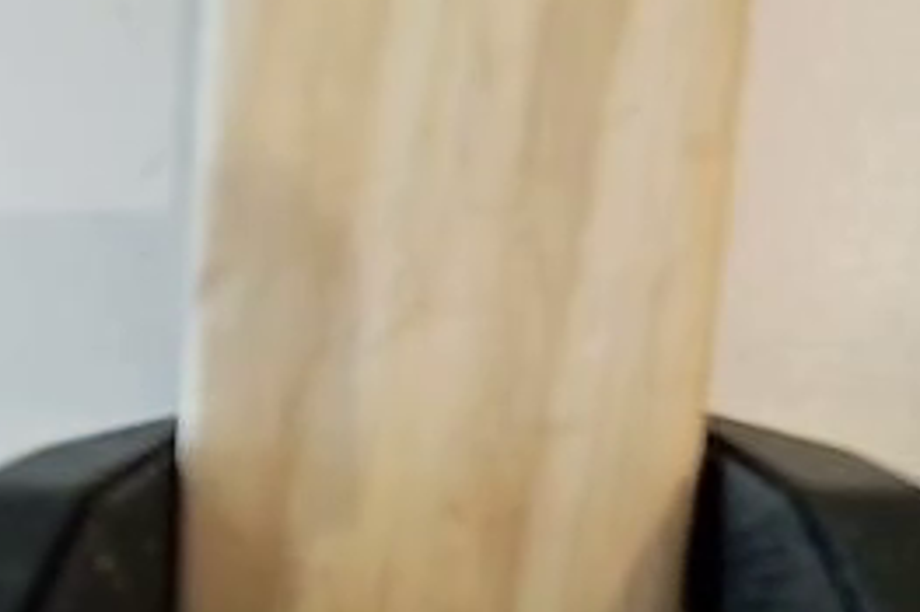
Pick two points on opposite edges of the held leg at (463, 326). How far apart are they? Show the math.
Actual size ≈ 3.9 cm
Endpoints: (196, 301), (712, 351)
Apparent size = √((712 − 196)² + (351 − 301)²) = 518 px
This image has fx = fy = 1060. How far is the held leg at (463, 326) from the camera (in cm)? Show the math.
Distance = focal length × actual size ÷ apparent size = 1060 × 3.9 ÷ 518 = 8.0 cm
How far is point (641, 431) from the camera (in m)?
0.080
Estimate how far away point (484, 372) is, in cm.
8.1
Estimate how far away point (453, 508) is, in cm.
8.3
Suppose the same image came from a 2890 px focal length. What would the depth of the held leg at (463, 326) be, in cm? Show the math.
Distance = focal length × actual size ÷ apparent size = 2890 × 3.9 ÷ 518 = 21.8 cm
